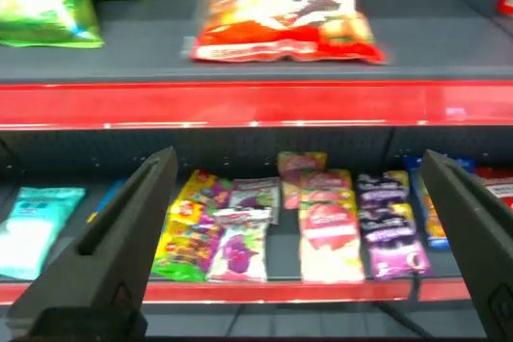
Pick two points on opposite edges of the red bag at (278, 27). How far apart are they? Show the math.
Real size ≈ 15.4 cm
Edges: (205, 27), (369, 28)
Size in the image = √((369 - 205)² + (28 - 27)²) = 164 px
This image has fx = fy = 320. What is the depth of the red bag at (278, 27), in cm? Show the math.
Depth = focal length · real size / size in the image = 320 · 15.4 / 164 = 30.0 cm
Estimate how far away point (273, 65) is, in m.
0.29
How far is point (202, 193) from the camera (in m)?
0.70
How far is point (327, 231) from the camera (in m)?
0.62
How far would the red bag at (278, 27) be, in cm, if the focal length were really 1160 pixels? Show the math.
Depth = focal length · real size / size in the image = 1160 · 15.4 / 164 = 108.9 cm
